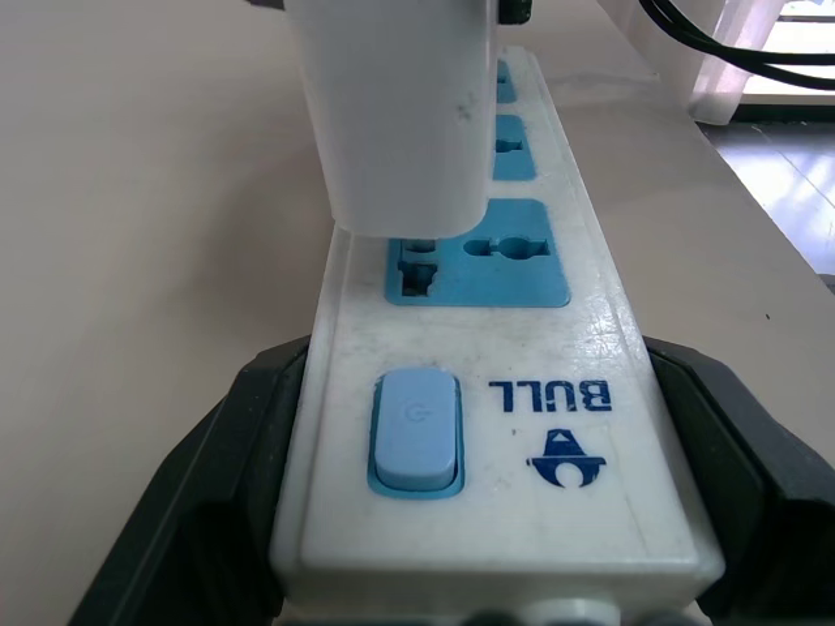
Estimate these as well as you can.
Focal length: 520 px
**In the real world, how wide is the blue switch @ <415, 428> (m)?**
0.013 m

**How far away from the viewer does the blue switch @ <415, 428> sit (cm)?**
7.2 cm

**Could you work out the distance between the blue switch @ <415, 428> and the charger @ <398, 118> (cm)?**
4.1 cm

